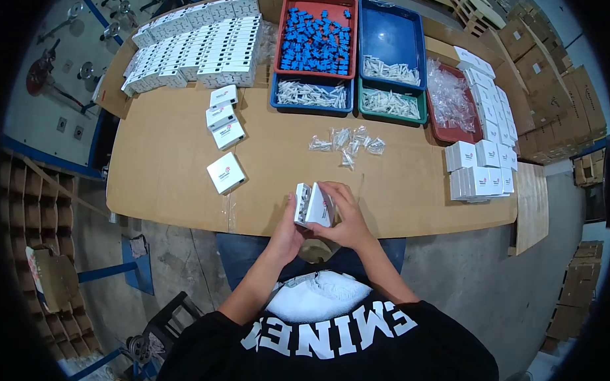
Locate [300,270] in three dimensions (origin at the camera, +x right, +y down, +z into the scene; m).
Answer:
(-0.012, 0.219, 0.523)

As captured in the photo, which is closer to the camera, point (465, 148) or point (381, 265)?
point (381, 265)

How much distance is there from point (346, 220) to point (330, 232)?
0.040 meters

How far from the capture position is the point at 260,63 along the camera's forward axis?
57.8 centimetres

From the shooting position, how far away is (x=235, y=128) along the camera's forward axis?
0.529m

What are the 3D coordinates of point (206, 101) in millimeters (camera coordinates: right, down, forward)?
(-329, -290, 565)

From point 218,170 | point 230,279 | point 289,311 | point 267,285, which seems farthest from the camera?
point 218,170

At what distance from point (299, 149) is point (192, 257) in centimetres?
114.3

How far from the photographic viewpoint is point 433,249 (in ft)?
3.947

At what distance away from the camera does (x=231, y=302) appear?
353mm

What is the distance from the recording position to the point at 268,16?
21.21 inches

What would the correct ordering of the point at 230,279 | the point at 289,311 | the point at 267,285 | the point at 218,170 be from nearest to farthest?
the point at 289,311 < the point at 267,285 < the point at 230,279 < the point at 218,170

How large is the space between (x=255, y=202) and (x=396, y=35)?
706mm

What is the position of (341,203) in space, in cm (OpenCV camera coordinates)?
(7.4, 2.6, 40.2)

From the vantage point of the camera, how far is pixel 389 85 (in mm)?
544

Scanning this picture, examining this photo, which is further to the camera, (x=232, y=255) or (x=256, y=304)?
(x=232, y=255)

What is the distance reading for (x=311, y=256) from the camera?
914 mm

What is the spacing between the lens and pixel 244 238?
0.557 metres

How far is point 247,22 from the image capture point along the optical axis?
504 millimetres

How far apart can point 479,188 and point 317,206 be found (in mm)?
470

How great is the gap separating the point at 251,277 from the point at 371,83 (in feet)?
2.048

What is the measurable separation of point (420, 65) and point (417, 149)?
29.4 cm

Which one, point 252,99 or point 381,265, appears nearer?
point 381,265
